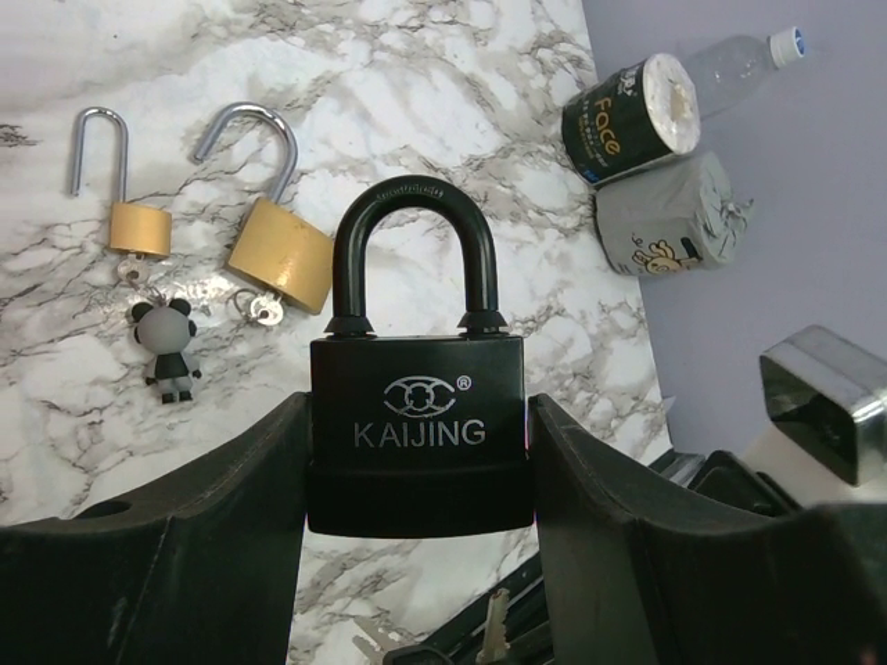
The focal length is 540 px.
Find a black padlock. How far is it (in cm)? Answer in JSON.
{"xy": [417, 416], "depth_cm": 12.9}
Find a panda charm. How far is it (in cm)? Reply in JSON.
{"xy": [164, 329], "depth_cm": 28.9}
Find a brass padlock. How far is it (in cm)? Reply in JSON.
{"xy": [282, 252], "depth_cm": 34.1}
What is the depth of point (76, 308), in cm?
28.2
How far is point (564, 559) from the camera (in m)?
0.097
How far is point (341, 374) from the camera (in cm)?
13.0
